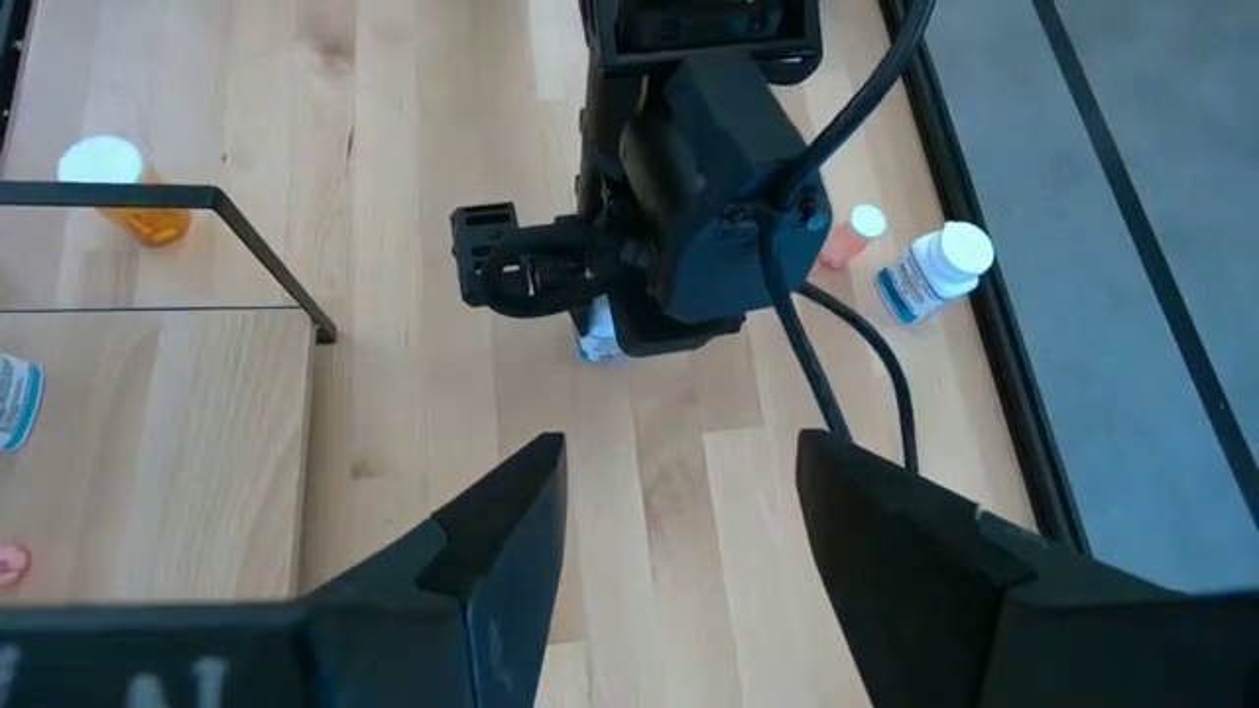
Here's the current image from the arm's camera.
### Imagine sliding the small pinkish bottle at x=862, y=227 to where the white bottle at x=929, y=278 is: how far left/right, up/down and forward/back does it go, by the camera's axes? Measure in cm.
5 right, 4 down, 0 back

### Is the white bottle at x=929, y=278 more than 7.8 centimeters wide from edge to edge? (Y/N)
N

